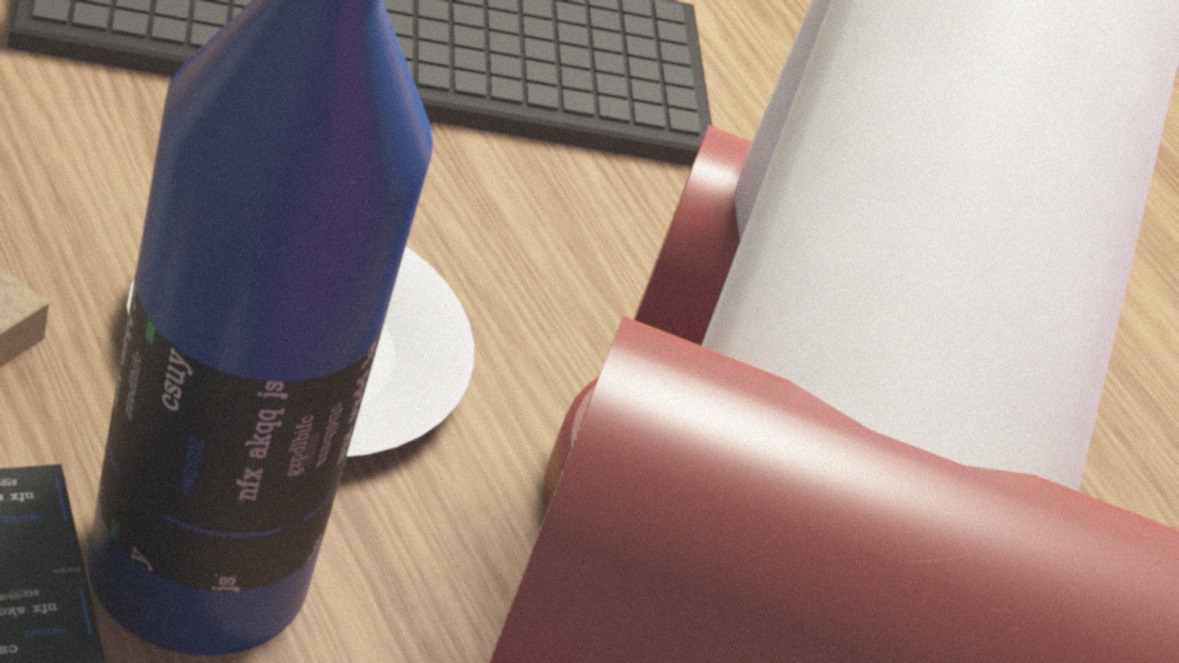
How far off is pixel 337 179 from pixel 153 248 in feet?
0.26

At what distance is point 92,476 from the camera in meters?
0.88

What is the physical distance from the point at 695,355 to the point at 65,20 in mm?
728

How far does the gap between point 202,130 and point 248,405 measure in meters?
0.11

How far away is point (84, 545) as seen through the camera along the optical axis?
85.7cm

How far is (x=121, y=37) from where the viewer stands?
1.06 m

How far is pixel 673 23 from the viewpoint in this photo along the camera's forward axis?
119.0 cm

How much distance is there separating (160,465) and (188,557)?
44 millimetres

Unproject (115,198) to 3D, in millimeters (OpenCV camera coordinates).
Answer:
(-218, -61, 1001)

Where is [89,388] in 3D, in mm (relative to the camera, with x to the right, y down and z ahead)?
(-210, 24, 915)

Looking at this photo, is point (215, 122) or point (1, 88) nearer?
point (215, 122)

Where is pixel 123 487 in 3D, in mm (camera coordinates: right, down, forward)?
(-169, 57, 791)

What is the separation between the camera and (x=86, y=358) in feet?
3.04

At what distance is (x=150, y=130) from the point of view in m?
1.04

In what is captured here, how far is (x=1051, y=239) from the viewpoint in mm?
430

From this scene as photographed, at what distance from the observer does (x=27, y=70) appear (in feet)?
3.44

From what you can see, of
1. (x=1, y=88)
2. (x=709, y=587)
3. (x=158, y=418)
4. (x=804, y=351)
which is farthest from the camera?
(x=1, y=88)

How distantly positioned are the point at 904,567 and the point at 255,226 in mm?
364

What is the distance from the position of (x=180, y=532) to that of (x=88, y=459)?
118 millimetres

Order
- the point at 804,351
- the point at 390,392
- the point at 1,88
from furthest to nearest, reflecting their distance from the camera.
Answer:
the point at 1,88 → the point at 390,392 → the point at 804,351

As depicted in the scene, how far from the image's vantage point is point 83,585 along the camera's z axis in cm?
76.7

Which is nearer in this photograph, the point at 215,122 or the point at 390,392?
the point at 215,122

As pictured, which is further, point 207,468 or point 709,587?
point 207,468
